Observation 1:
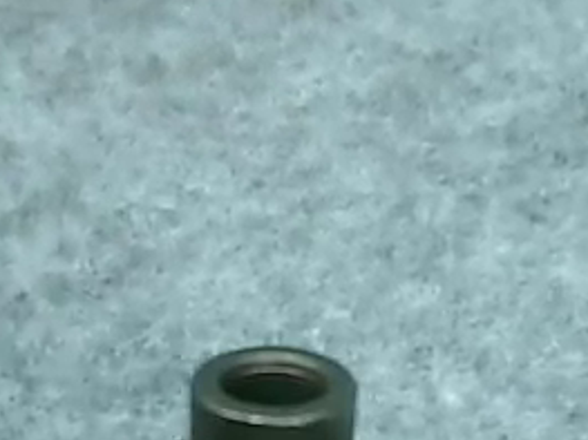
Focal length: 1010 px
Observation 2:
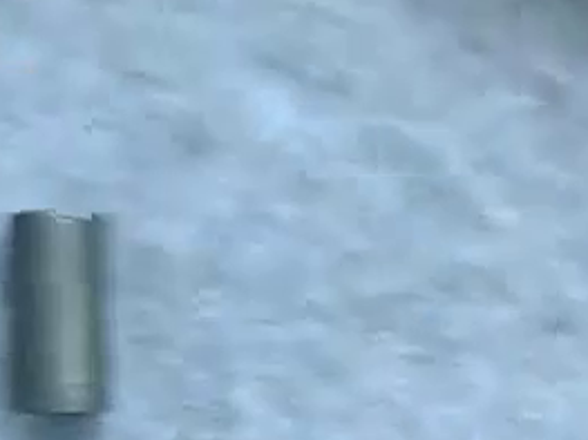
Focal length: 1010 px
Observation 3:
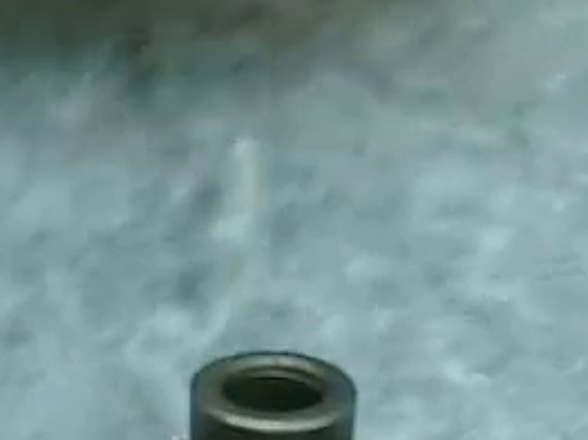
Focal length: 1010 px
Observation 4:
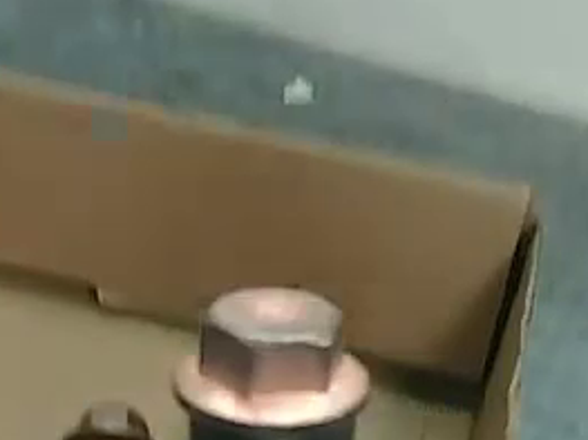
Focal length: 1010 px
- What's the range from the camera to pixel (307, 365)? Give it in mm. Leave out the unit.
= 98
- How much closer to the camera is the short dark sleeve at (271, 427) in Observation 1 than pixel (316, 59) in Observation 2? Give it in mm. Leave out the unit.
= 80
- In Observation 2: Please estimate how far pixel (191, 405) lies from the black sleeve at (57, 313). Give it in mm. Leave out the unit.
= 29
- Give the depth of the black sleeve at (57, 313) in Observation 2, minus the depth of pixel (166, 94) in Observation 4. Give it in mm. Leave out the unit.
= -169
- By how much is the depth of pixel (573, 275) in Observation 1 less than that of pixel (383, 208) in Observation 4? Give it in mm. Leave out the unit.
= 70
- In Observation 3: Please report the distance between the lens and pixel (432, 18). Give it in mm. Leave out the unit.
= 189
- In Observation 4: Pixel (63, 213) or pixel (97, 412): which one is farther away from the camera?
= pixel (63, 213)
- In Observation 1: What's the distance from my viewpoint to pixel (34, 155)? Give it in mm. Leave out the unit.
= 176
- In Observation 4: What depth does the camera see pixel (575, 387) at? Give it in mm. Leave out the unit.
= 254
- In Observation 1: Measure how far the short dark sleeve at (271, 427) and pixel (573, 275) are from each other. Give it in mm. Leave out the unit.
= 74
